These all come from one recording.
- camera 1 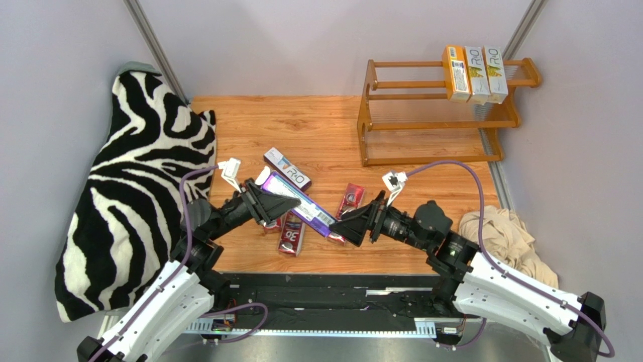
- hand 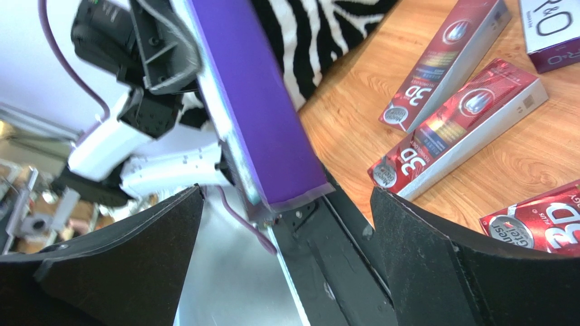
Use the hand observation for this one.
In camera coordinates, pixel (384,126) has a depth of 45 cm.
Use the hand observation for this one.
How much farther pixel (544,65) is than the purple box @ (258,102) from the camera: 15 cm.
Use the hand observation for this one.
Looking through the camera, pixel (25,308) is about 5 cm away.
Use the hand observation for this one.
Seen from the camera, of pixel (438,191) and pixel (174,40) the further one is pixel (438,191).
